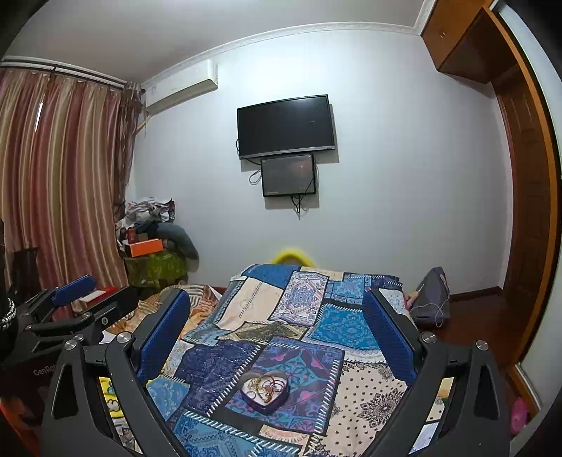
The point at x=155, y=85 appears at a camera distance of 167.7 centimeters.
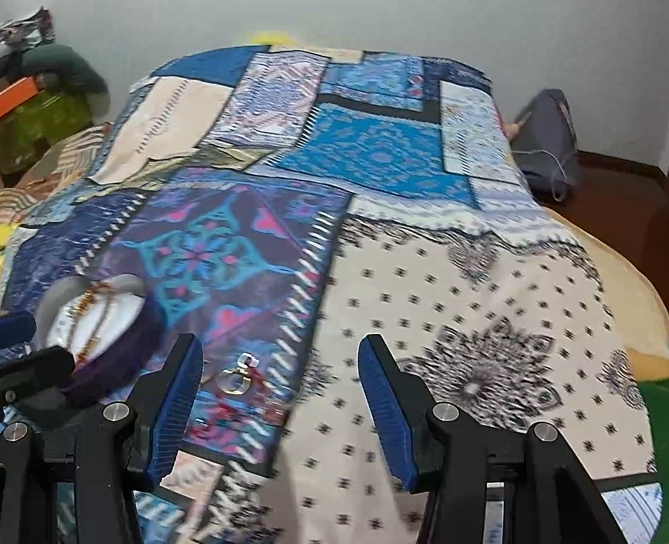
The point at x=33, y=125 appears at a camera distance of 103.4 centimeters.
